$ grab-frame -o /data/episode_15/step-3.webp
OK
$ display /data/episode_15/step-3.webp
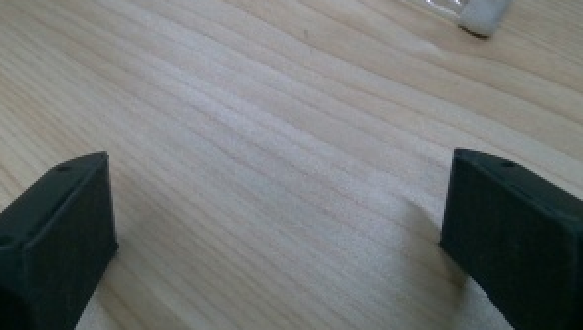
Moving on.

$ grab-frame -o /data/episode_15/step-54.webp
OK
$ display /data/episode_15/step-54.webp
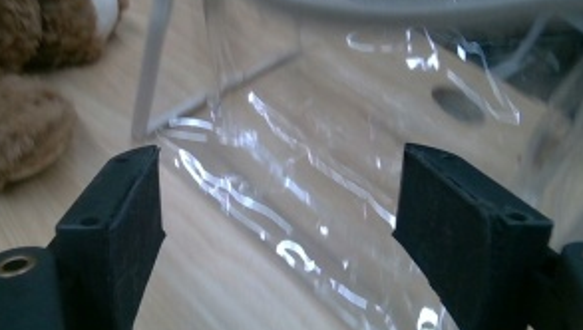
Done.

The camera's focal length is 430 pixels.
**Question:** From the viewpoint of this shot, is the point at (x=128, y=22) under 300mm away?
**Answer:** no

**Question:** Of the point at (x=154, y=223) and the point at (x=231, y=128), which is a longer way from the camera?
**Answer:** point at (x=231, y=128)

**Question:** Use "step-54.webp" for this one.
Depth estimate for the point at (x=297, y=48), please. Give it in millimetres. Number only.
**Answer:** 434

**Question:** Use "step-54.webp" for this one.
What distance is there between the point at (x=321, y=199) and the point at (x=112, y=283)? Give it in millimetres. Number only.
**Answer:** 246

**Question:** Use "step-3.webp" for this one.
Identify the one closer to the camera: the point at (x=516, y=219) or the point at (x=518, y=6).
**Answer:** point at (x=516, y=219)

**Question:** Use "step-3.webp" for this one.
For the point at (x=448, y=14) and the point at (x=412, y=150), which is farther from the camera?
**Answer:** point at (x=448, y=14)

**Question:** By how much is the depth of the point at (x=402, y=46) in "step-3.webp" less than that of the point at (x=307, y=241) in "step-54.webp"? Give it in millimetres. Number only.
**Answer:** 141

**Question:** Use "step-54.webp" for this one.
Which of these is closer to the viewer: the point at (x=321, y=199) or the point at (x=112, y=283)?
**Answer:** point at (x=112, y=283)

